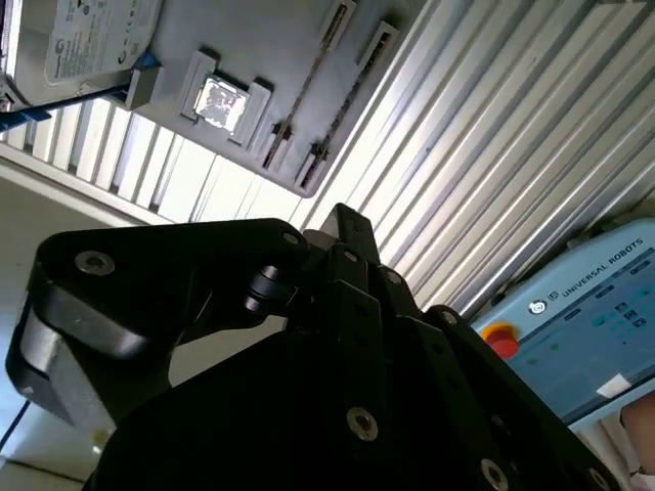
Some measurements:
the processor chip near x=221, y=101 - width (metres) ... 0.036
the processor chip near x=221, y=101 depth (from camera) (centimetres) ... 32.2
